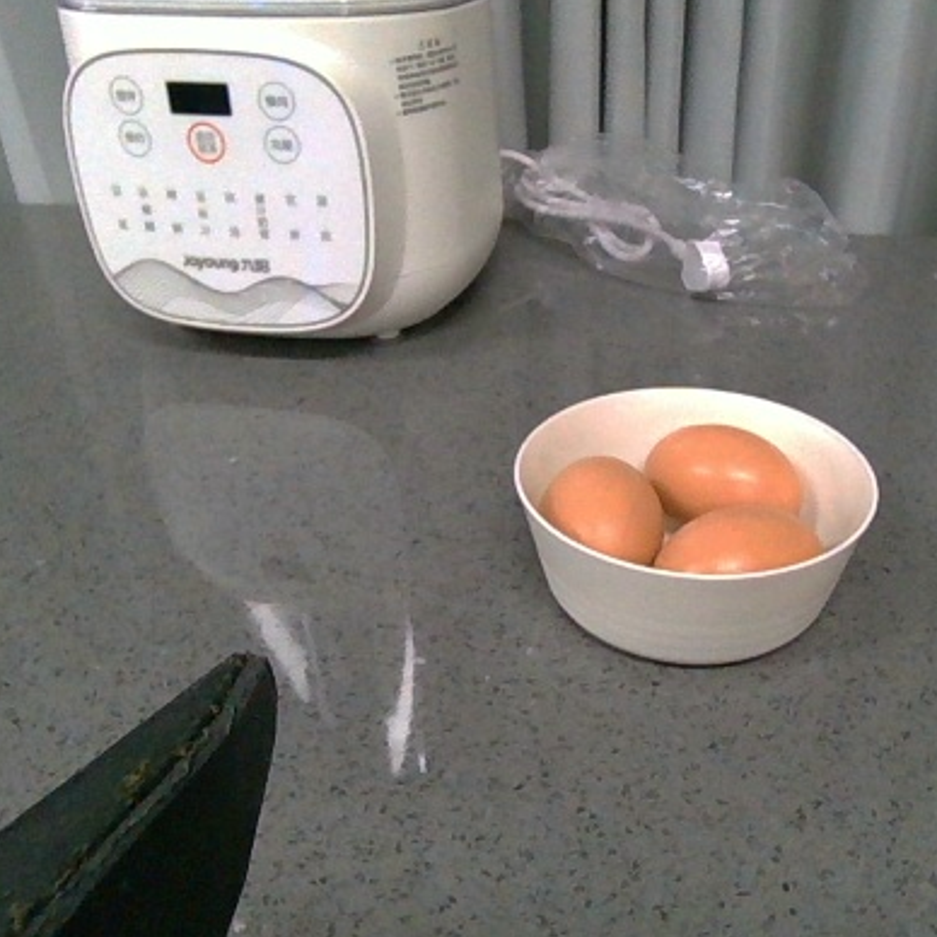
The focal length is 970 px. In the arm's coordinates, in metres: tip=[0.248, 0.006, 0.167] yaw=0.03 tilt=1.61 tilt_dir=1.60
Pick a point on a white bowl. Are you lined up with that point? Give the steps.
White bowl: pixel (701, 600)
Going straight down, the gripper lands: below the picture
Offset right in the picture ≈ 0.028 m
Offset up in the picture ≈ 0.146 m
Picture right, in the arm's axes = (cos(yaw), sin(yaw)) = (cos(0.03), sin(0.03)) = (1.000, 0.030)
Picture up, in the arm's axes = (-sin(yaw), cos(yaw)) = (-0.030, 1.000)
Move = offset right × picture right + offset up × picture up = 0.028 × (1.000, 0.030) + 0.146 × (-0.030, 1.000) = (0.024, 0.147) m
Target = tip + move = (0.248, 0.006) + (0.024, 0.147) = (0.272, 0.153) m
Length of the move = √(0.024² + 0.147²) = 0.149 m
Lined up (within 0.02 m)? 0.149 ≥ 0.02, so no
